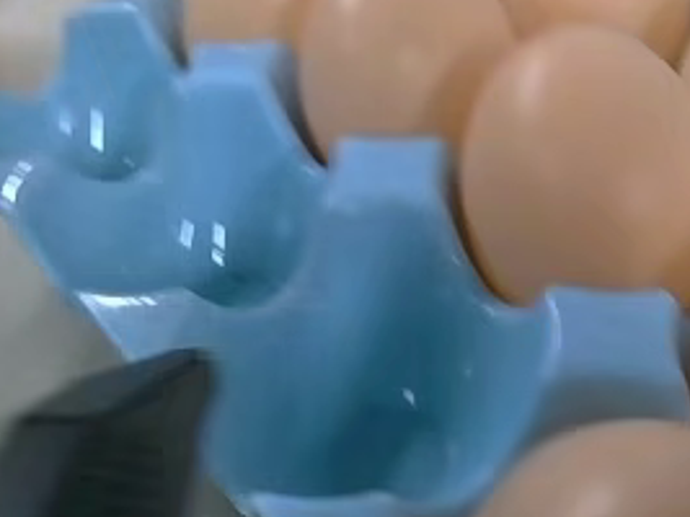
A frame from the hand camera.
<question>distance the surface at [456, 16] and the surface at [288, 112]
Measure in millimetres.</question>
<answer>36</answer>
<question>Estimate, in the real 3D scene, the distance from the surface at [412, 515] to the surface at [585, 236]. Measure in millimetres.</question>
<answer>56</answer>
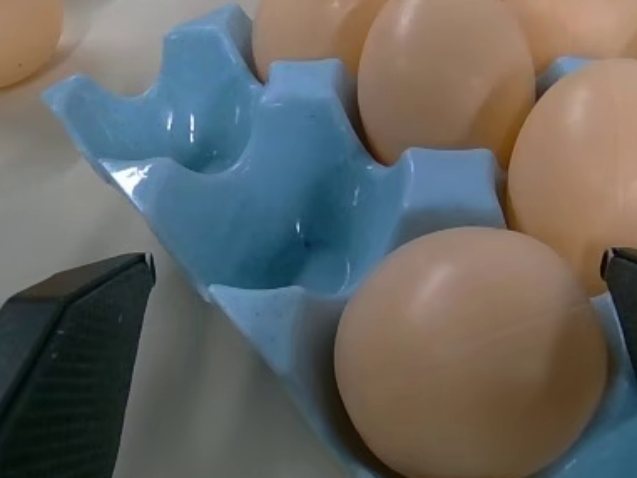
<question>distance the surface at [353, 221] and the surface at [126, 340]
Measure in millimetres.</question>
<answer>70</answer>
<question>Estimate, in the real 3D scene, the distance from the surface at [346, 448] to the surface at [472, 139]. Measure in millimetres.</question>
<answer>74</answer>
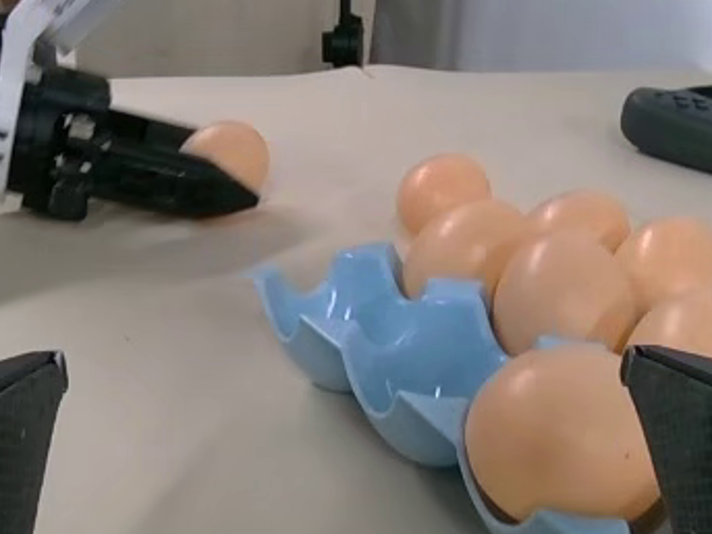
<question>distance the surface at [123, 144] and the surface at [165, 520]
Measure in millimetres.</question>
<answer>207</answer>
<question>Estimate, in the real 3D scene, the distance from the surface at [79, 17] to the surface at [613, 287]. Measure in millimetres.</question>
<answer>243</answer>
